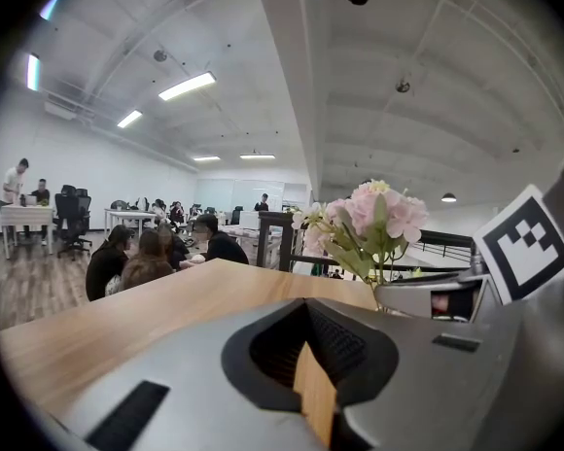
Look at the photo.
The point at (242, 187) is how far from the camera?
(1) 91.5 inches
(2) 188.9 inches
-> 2
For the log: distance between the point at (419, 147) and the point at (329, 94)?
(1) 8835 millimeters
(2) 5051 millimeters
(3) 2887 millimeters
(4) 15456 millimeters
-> 3
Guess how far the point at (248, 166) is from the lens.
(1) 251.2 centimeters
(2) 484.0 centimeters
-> 2
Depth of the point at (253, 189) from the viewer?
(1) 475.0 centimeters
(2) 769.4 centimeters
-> 1
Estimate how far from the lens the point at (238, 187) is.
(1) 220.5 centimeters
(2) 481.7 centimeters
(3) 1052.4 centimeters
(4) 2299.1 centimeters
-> 2
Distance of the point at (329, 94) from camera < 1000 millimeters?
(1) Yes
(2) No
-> 2
